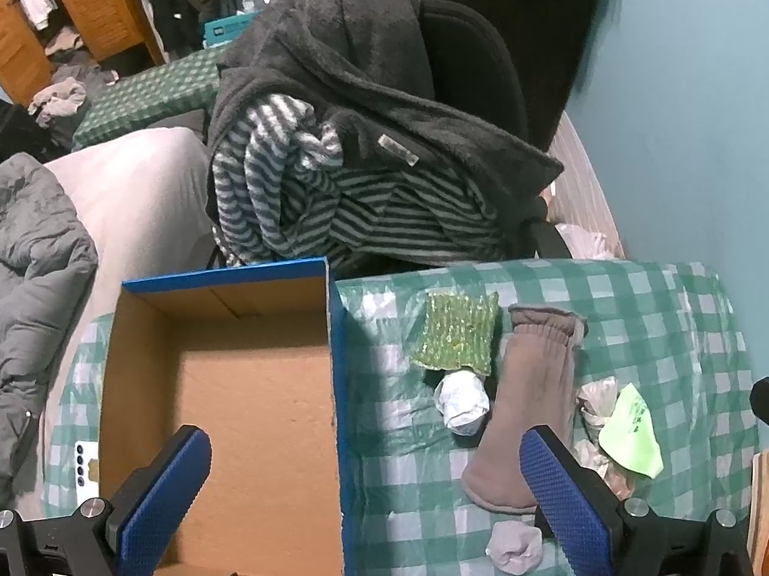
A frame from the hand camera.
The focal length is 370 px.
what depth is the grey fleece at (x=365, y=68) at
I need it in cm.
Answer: Its depth is about 42.3 cm.
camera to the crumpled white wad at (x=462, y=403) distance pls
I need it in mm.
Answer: 317 mm from the camera.
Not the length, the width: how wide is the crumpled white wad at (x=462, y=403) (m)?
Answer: Probably around 0.047 m.
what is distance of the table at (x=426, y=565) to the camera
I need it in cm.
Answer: The table at (x=426, y=565) sits about 31.0 cm away.
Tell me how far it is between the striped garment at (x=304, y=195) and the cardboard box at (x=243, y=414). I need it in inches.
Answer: roughly 13.4 in
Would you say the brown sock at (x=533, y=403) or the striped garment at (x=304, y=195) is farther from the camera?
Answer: The striped garment, it's more distant.
